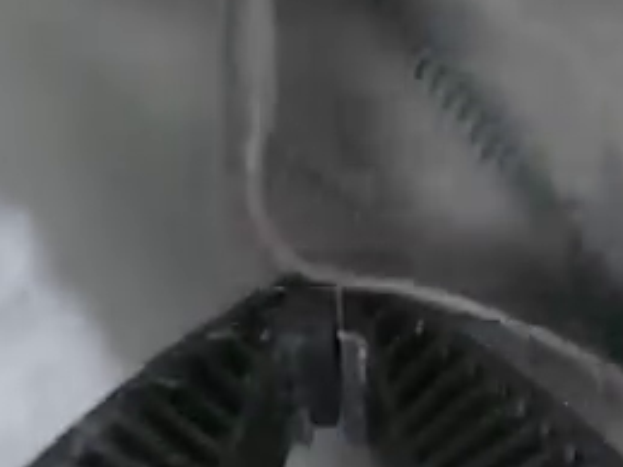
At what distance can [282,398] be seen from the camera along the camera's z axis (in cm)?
11.9

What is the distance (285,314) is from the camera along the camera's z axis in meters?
0.126

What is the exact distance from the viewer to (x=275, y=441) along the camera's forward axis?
0.116m

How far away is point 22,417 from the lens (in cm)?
17.1

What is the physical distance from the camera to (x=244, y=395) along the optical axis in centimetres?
11.2

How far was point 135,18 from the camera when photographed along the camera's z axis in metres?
0.136

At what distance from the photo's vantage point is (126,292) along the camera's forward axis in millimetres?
155

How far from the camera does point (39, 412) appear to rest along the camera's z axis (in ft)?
0.560

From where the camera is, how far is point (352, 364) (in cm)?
12.3
